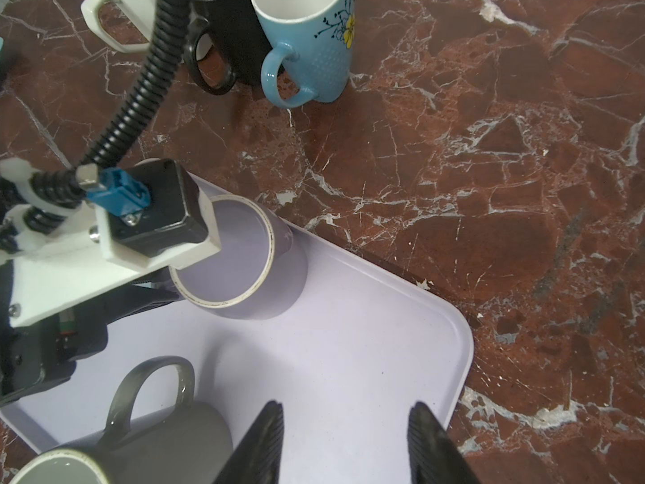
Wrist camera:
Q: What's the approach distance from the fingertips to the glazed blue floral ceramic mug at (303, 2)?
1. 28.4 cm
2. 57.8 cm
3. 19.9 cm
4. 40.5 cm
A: 1
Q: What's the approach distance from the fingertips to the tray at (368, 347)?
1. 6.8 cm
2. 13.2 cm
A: 2
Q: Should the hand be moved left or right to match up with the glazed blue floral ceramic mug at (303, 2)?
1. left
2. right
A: 1
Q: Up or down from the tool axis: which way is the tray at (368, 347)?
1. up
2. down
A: 2
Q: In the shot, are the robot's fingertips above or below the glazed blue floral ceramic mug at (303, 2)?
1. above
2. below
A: 2
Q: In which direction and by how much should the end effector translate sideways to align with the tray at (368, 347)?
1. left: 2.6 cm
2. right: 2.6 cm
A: 2
